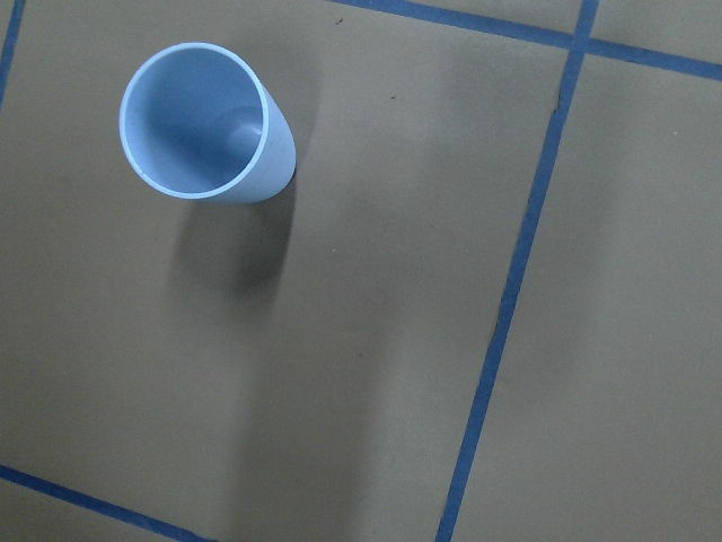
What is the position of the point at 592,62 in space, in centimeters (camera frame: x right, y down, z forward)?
(14.9, -13.4, 33.7)

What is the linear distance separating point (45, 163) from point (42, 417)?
188 millimetres

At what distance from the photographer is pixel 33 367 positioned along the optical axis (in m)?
0.387

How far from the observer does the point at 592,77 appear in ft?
1.107

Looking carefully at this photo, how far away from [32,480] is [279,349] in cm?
21.6

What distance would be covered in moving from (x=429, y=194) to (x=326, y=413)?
16.6cm

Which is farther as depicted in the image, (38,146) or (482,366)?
(38,146)

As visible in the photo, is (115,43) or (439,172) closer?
(439,172)

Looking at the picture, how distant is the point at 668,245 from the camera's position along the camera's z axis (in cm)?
33.3

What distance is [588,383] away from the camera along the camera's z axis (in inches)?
13.38

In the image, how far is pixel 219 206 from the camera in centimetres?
36.8

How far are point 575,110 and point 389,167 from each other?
12.6cm

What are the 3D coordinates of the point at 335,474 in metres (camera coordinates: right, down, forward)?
(-0.019, 0.142, 0.361)

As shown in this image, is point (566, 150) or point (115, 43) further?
point (115, 43)

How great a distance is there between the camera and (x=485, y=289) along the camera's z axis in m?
0.347

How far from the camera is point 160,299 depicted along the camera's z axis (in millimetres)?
375

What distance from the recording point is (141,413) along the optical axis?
377 millimetres

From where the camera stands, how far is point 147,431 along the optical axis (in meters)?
0.377

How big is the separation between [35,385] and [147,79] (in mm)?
256

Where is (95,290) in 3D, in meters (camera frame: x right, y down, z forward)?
(-0.195, 0.016, 0.381)

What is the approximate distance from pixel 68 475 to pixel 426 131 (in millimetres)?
360
